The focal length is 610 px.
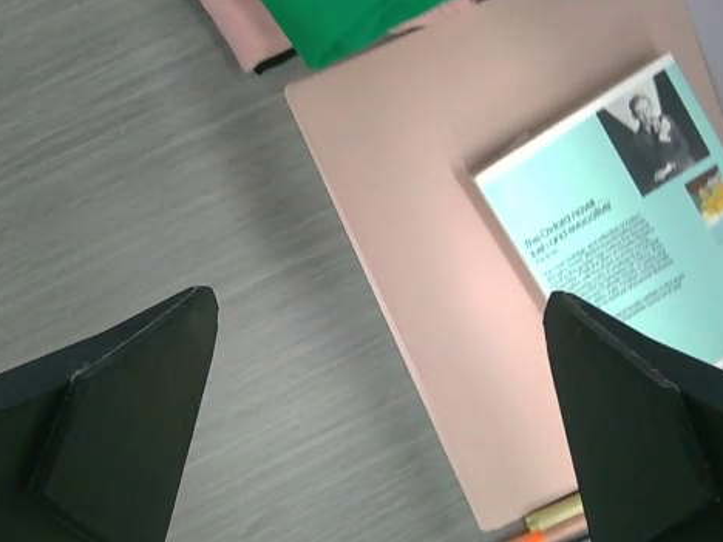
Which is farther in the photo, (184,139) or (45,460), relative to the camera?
(184,139)

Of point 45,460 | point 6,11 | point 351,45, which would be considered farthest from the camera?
point 6,11

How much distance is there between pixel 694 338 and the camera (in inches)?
13.63

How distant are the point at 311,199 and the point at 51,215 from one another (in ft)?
0.47

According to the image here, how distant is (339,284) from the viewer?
1.186 ft

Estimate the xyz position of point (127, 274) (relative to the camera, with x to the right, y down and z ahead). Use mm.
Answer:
(-132, 1, 348)

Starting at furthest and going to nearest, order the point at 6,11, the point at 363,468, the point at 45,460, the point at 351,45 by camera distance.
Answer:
the point at 363,468 → the point at 6,11 → the point at 351,45 → the point at 45,460

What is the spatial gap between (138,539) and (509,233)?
0.27 metres

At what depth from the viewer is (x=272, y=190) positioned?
1.143ft

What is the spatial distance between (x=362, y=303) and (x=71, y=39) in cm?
21.7

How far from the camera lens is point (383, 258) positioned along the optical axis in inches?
14.09

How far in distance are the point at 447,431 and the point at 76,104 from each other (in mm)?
287

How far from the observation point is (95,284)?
347mm

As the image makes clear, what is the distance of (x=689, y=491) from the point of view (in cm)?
8.0

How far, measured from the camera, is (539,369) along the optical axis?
1.241ft

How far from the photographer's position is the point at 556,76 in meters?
0.34

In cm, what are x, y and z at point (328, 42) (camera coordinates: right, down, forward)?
(-1.4, -9.4, 24.4)

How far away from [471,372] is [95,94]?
0.887 ft

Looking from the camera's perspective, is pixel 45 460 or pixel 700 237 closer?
pixel 45 460

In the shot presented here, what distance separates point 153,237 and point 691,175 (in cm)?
30.4

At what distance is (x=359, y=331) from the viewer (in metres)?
0.37

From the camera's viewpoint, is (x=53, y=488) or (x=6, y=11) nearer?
(x=53, y=488)

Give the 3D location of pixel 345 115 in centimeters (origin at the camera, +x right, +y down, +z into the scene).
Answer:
(-0.9, -8.9, 34.2)
